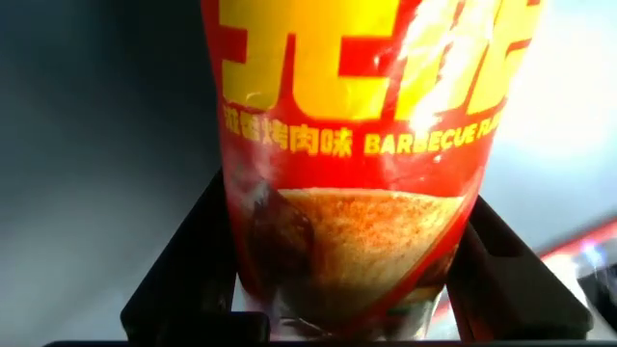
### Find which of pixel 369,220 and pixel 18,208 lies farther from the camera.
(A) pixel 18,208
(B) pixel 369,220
A

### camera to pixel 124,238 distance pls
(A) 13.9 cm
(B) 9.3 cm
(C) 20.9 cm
A

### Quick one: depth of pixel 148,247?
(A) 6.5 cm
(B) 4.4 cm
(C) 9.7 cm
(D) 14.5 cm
D

